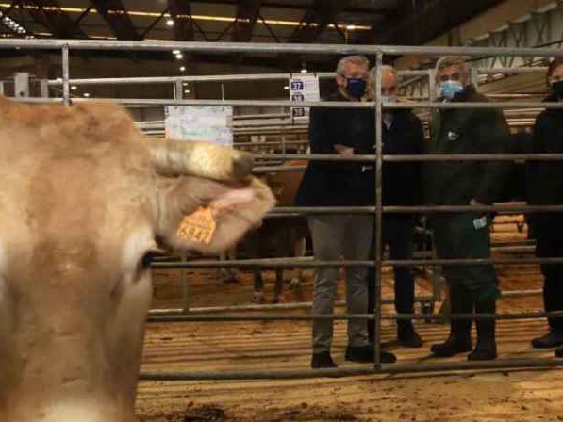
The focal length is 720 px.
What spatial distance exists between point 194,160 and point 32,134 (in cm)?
41

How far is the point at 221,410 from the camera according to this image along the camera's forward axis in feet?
13.9

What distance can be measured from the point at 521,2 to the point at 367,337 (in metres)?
12.4

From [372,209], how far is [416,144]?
80cm

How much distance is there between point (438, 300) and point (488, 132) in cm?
199

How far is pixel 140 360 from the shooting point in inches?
73.2

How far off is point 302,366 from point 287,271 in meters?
4.28

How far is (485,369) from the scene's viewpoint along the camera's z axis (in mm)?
4858

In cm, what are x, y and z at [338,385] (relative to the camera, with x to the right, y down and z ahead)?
(37, 114, 465)

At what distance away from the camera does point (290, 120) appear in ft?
28.0

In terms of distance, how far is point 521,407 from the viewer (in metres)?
4.23

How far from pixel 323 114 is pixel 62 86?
5.46 feet

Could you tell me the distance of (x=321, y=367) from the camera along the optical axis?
4776 mm

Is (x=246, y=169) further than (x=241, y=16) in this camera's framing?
No

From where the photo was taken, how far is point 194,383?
15.6 ft

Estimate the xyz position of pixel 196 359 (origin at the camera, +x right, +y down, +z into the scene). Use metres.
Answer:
(-0.63, 1.10, 5.31)

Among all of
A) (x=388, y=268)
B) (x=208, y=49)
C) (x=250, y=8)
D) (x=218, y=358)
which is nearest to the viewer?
(x=208, y=49)

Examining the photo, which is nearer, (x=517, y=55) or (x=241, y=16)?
(x=517, y=55)

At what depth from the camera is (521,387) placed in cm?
459

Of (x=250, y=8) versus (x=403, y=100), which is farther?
(x=250, y=8)

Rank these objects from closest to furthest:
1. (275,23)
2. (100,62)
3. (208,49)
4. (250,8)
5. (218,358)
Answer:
(208,49)
(218,358)
(250,8)
(275,23)
(100,62)

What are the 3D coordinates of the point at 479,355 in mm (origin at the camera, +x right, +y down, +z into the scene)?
(1361, 995, 4933)

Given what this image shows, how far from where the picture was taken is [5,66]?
23.3 meters
